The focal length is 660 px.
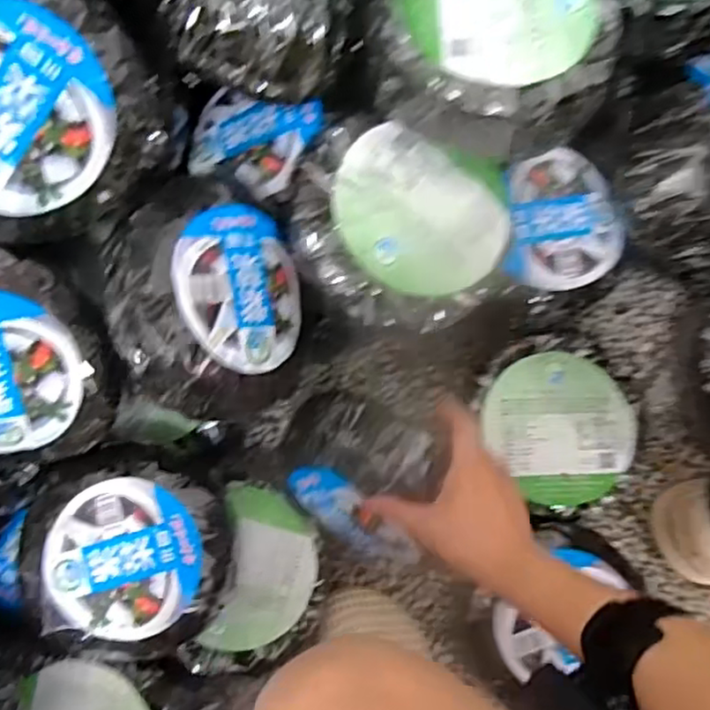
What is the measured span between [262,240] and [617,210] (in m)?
0.354

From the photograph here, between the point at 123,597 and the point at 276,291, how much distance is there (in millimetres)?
286

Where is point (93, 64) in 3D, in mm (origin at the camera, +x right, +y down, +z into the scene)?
(-183, -199, 458)

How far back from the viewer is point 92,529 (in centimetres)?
53.7

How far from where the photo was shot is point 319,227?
54.3 cm

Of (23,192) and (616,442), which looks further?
(616,442)

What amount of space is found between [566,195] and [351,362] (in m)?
0.277

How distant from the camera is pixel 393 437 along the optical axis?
52.2 cm

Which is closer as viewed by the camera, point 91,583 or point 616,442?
point 91,583

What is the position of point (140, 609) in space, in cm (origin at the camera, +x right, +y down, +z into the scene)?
(-18.0, 21.2, 52.1)

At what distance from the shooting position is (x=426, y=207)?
560 mm

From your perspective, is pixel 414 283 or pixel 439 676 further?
pixel 414 283

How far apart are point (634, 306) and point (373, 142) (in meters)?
0.416

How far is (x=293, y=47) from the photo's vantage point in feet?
1.673

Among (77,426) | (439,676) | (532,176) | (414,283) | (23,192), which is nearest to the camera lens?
(439,676)

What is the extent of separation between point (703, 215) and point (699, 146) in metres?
0.059

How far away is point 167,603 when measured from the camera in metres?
0.523

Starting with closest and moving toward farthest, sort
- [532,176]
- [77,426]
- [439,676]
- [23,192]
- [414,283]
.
1. [439,676]
2. [23,192]
3. [77,426]
4. [414,283]
5. [532,176]

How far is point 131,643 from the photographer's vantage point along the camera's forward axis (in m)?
0.525

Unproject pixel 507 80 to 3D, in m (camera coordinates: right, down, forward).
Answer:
(0.107, -0.196, 0.508)

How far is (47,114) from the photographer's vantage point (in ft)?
1.475

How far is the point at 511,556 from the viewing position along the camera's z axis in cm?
43.0
